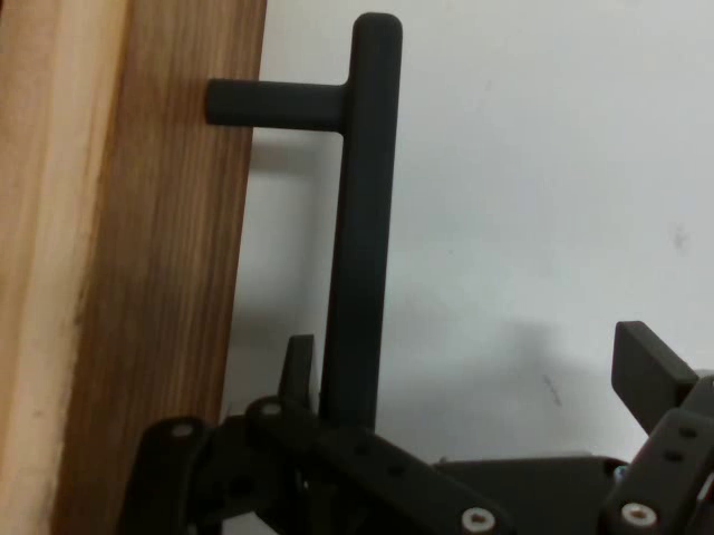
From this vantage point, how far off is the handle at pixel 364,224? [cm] 16.9 centimetres
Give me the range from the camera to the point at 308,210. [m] 0.239 metres
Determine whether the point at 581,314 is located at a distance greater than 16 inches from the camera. No
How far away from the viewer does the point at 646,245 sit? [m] 0.227 metres
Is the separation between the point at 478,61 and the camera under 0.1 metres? No
